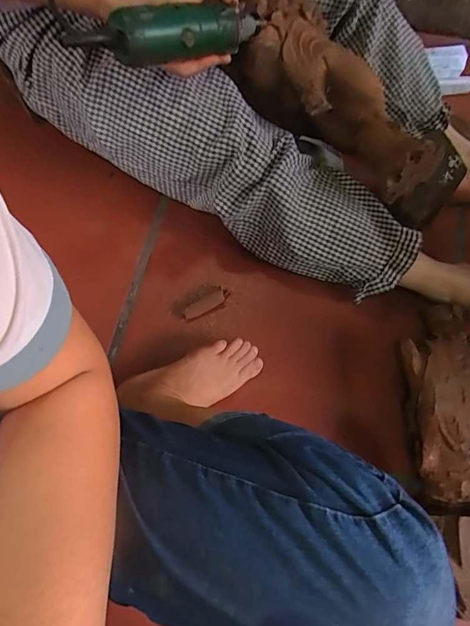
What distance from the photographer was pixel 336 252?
0.576m

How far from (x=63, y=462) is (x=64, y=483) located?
0.012 meters

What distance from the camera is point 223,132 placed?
1.734 feet

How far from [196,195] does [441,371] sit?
44.0cm

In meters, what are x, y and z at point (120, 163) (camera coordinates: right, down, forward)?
(-0.170, -0.223, 0.613)

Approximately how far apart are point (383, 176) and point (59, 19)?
39.8 cm

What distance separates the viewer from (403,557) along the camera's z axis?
219 mm

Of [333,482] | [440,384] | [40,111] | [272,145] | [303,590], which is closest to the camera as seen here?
[303,590]

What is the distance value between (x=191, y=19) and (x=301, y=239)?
28.7cm

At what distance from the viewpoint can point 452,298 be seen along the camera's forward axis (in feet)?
1.856

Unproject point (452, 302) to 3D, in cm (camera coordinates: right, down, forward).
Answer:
(31.7, -1.5, 56.7)

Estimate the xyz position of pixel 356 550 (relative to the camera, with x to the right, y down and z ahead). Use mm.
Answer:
(70, 136, 222)

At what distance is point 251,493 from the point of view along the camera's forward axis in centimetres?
25.2

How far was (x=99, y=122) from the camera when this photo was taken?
56.3cm

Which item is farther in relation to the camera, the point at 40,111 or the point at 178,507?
the point at 40,111

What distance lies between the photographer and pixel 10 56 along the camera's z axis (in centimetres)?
55.9

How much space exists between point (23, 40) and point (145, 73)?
155 millimetres

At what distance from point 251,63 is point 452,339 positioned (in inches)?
17.76

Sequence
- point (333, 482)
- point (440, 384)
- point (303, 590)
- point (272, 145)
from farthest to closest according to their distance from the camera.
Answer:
point (272, 145) → point (440, 384) → point (333, 482) → point (303, 590)

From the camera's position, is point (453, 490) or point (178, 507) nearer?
point (178, 507)

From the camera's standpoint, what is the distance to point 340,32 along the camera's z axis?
63.9 centimetres

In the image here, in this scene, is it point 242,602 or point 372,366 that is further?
point 372,366

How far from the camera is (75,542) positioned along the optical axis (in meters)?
0.203
